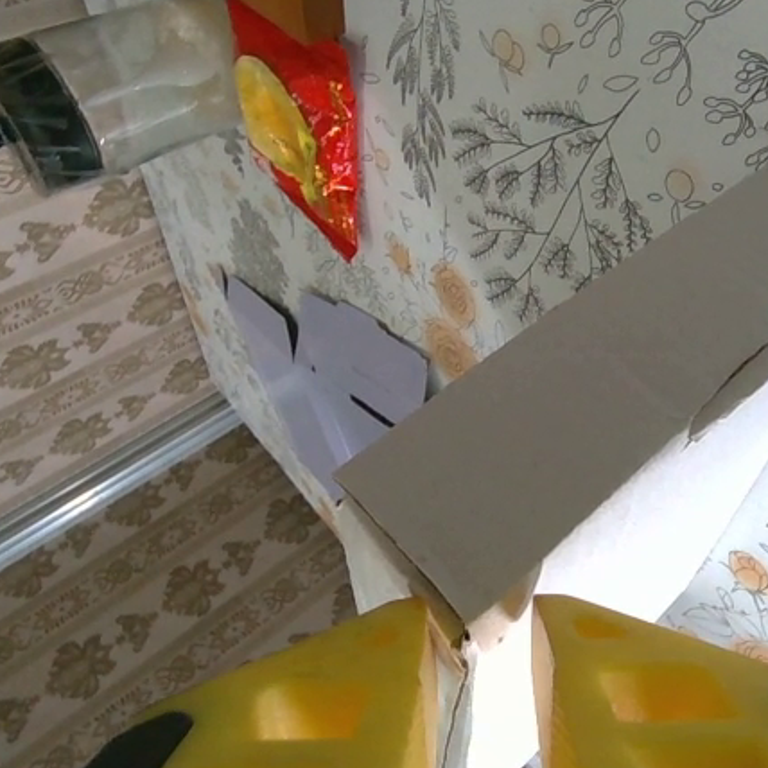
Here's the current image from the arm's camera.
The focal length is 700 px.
Query: Hit the paper box near (585, 467) from its left side, as seen in the image: would it move toward the picture's middle?
Result: no
Query: If the camera pans left, will the paper box near (585, 467) drift toward the middle of the frame?
Result: no
